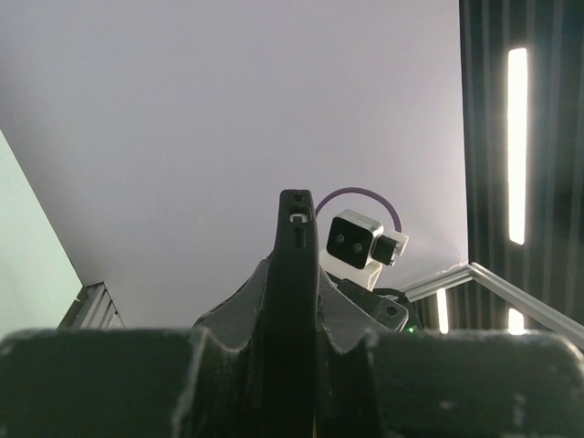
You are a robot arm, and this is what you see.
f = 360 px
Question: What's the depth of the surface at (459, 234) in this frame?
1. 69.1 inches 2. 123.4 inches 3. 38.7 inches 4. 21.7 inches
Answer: 3

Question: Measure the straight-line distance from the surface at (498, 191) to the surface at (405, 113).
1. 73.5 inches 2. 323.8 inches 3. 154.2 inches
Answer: 1

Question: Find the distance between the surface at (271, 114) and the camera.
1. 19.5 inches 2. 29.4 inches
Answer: 2

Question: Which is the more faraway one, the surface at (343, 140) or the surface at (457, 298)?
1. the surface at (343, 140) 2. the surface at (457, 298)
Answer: 2

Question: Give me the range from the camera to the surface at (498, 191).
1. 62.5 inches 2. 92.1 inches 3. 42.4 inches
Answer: 2

